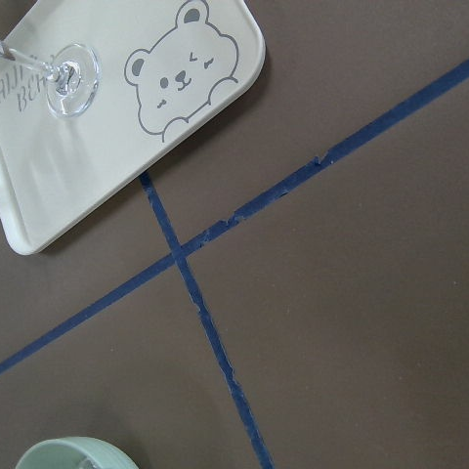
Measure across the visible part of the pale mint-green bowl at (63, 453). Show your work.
Physical span ≈ 7.9 cm
Edges: (25, 452), (123, 452)
Apparent span = 123 - 25 = 98 px
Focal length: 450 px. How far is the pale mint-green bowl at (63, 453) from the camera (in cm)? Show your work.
Depth = focal length · physical span / apparent span = 450 · 7.9 / 98 = 36.3 cm
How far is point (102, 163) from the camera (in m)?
0.405
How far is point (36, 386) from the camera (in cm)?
43.6
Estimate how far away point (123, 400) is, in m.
0.380
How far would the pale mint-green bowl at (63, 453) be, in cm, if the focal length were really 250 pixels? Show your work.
Depth = focal length · physical span / apparent span = 250 · 7.9 / 98 = 20.2 cm
